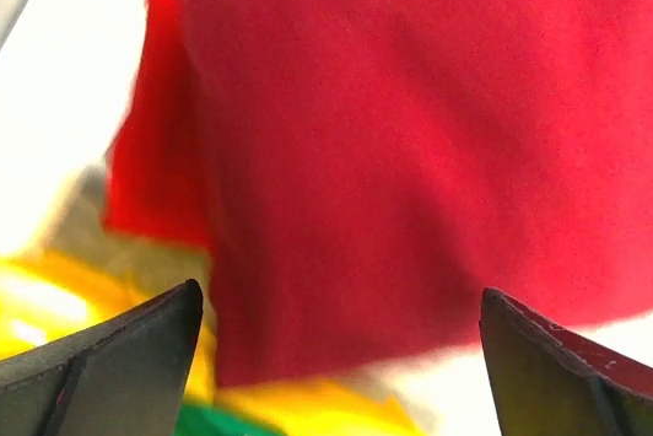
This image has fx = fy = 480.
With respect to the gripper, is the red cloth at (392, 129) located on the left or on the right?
The red cloth at (392, 129)? right.
